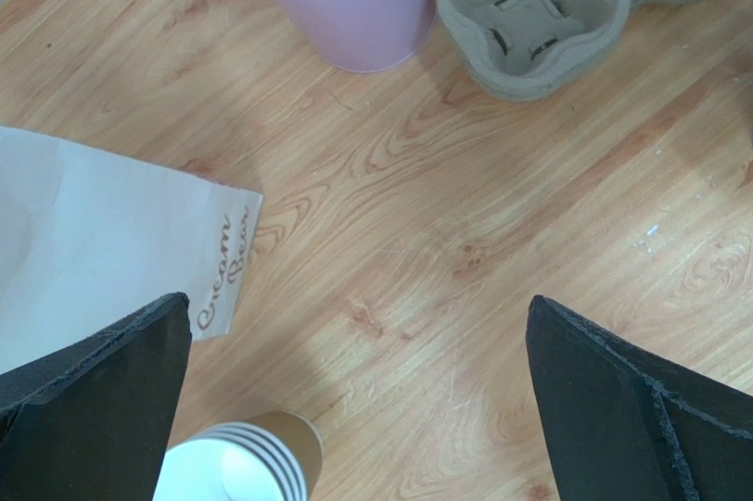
the white paper bag located at (37, 259) offset from the gripper tips along pointing direction (metres) = 0.067
L/R of the white paper bag located at (37, 259) w.r.t. gripper = left
